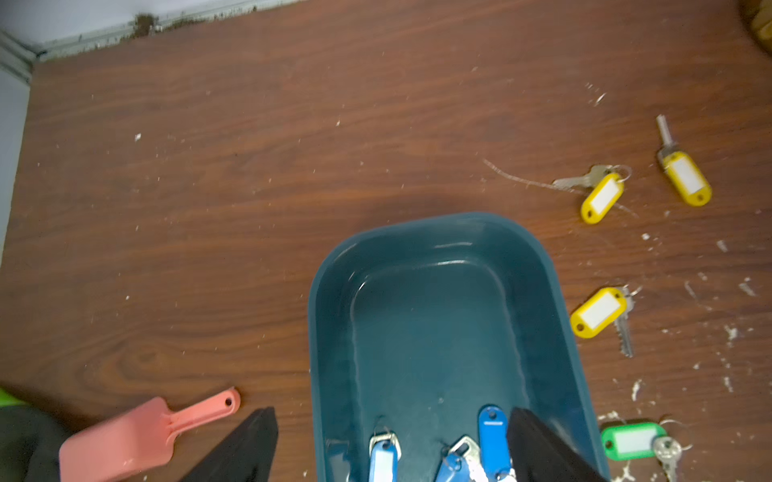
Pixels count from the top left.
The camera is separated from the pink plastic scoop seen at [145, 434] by 227 mm.
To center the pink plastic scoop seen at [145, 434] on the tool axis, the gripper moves 203 mm to the left and 140 mm down.
